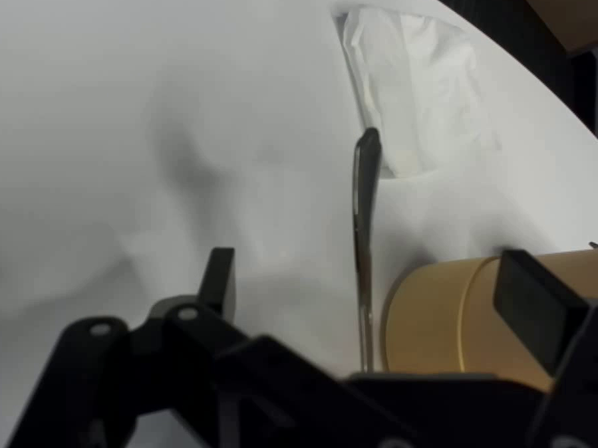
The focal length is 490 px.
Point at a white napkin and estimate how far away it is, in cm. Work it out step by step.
Position in the image: (411, 53)
Edge pixels: (399, 13), (440, 166)
Span in pixels = sqrt((440 - 399)^2 + (166 - 13)^2) = 158 px
Real span: about 10.1 cm
Distance = focal length * real span / span in pixels = 490 * 10.1 / 158 = 31.3 cm
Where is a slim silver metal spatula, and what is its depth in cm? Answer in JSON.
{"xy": [366, 151], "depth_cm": 16.1}
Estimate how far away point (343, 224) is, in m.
0.26
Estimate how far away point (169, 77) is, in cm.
21.2
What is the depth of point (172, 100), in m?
0.21
